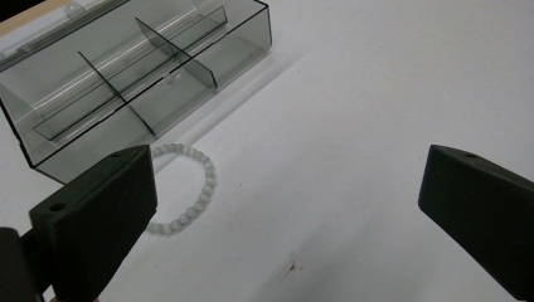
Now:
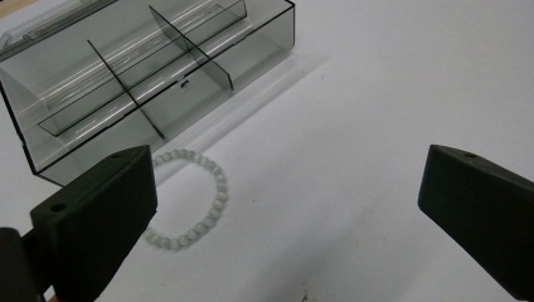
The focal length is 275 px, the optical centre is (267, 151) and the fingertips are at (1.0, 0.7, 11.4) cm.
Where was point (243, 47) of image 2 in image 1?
[223, 46]
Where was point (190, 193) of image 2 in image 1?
[181, 182]
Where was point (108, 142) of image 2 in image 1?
[100, 139]
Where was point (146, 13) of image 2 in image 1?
[133, 25]
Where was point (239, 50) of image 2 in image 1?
[220, 50]
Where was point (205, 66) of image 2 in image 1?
[187, 64]
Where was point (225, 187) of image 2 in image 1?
[213, 174]
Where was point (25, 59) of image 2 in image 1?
[20, 72]
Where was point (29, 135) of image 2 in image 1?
[25, 137]
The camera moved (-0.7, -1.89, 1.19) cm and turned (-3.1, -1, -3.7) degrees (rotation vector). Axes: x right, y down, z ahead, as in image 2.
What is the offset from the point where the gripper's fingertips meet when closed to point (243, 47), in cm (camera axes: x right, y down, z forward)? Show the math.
Same point in image 1: (223, 46)
Lens distortion: small
With the camera's turn undone = (223, 46) rotated by (3.1, 1, 3.7) degrees = (234, 26)
Shift in y = 26 − 47 = -21 px
Pixels from centre = 26 − 151 = -125 px
Depth = (focal length × move down − pixels from centre × move ahead) ÷ shift = (275 × (-1.89) − (-125) × 1.19) ÷ (-21) = (-519.75 − (-148.75)) ÷ (-21) = -371 ÷ (-21) = 17.7 cm
Right of the camera = (x − centre x) × depth ÷ focal length = (243 − 267) × 17.7 ÷ 275 = -1.5 cm
Down from the camera = (y − centre y) × depth ÷ focal length = (47 − 151) × 17.7 ÷ 275 = -6.7 cm
From the fingertips = (right, down, depth) − fingertips = (-1.5, -6.7, 17.7) − (1.0, 0.7, 11.4) = (-2.5, -7.4, 6.3) cm
Would closing now pinch that exact spot? no
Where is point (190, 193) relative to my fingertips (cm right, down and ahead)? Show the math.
Same point in image 1: (181, 182)
Lens distortion: small
With the camera's turn undone = (181, 182) rotated by (3.1, 1, 3.7) degrees = (185, 161)
Shift in y = 161 − 193 = -32 px
Pixels from centre = 161 − 151 = 10 px
Depth = (focal length × move down − pixels from centre × move ahead) ÷ shift = (275 × (-1.89) − 10 × 1.19) ÷ (-32) = (-519.75 − 11.9) ÷ (-32) = -531.65 ÷ (-32) = 16.6 cm
Right of the camera = (x − centre x) × depth ÷ focal length = (190 − 267) × 16.6 ÷ 275 = -4.6 cm
Down from the camera = (y − centre y) × depth ÷ focal length = (193 − 151) × 16.6 ÷ 275 = 2.5 cm
From the fingertips = (right, down, depth) − fingertips = (-4.6, 2.5, 16.6) − (1.0, 0.7, 11.4) = (-5.6, 1.8, 5.2) cm
Would closing now pinch that exact spot? no
